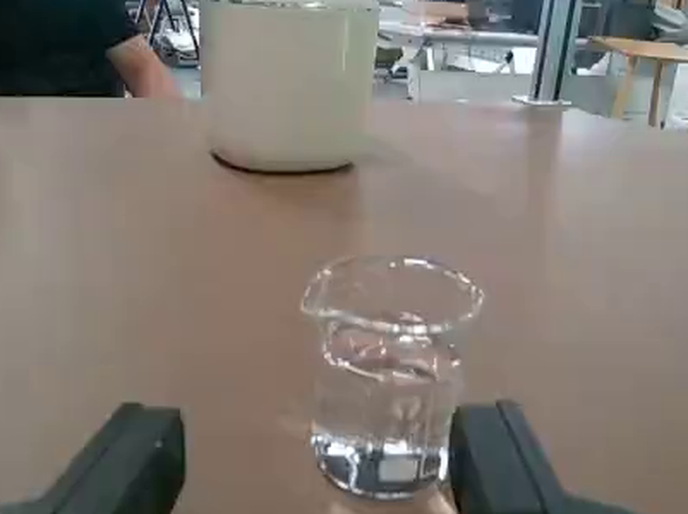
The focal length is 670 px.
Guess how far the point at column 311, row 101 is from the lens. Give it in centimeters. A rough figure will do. 48 cm
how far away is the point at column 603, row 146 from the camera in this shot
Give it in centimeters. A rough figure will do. 68 cm
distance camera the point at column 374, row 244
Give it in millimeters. 385 mm
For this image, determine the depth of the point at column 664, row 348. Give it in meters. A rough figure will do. 0.29 m
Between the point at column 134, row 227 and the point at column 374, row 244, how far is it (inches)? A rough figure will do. 5 in
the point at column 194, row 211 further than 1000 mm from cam Nope
